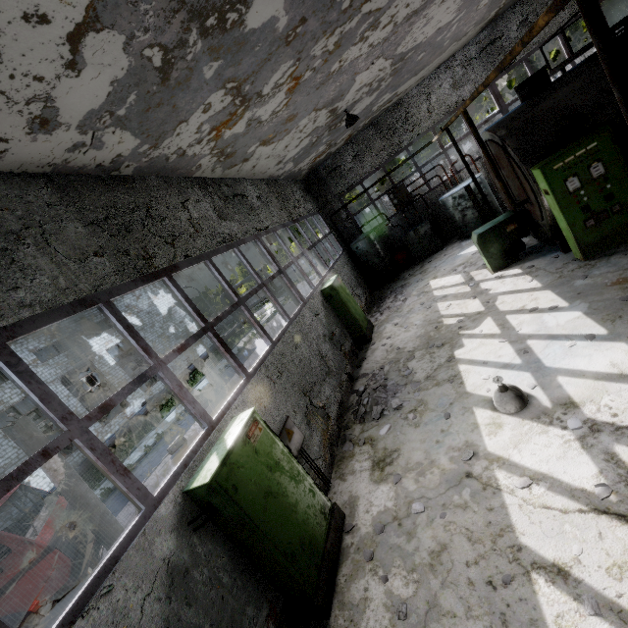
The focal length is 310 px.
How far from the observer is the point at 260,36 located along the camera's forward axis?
15.5ft

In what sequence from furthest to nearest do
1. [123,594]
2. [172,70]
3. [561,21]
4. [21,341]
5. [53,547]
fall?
1. [21,341]
2. [561,21]
3. [53,547]
4. [172,70]
5. [123,594]

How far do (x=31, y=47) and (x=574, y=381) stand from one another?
7689 mm

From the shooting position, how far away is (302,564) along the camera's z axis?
13.6ft

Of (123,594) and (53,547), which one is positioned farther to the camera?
(53,547)

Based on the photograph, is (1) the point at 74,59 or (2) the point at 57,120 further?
(2) the point at 57,120

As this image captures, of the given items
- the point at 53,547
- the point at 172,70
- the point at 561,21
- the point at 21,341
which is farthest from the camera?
the point at 21,341

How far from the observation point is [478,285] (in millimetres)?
9672

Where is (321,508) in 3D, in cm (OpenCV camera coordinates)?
(12, 306, 493)

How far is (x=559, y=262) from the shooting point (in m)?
7.93

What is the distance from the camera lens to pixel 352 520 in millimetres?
5109

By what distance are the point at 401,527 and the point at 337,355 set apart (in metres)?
5.21

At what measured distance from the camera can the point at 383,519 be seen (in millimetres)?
4785

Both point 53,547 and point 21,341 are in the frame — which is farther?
point 21,341

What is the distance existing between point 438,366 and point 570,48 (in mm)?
8926

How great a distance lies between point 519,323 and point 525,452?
134 inches

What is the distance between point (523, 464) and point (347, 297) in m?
7.80

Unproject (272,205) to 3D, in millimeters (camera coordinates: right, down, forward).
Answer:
(-1469, -3820, 11062)

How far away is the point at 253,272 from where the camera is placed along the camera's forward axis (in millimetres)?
7844

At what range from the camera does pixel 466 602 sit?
334cm

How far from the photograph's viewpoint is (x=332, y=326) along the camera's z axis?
33.3 feet

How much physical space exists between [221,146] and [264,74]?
1.98 meters

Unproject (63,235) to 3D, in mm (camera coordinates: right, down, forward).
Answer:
(-3328, -1049, 4168)
